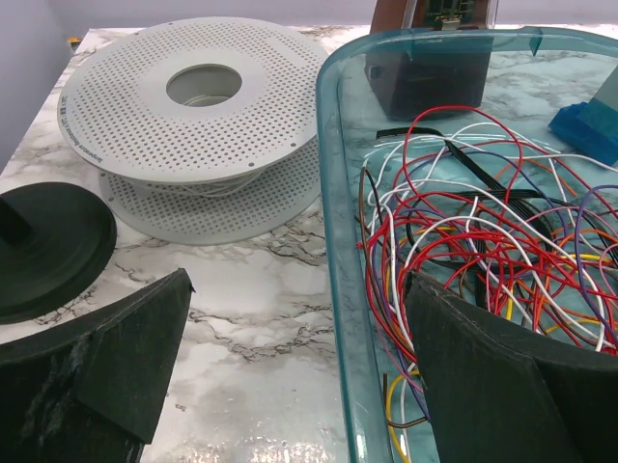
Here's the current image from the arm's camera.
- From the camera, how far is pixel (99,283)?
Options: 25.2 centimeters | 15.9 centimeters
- 25.2 centimeters
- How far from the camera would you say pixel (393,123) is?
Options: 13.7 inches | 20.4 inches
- 13.7 inches
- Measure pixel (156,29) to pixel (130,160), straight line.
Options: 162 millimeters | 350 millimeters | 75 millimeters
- 162 millimeters
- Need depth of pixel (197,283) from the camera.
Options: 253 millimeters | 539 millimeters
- 253 millimeters
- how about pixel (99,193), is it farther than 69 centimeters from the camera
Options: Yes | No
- No
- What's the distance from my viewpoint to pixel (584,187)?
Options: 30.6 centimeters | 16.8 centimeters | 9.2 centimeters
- 30.6 centimeters
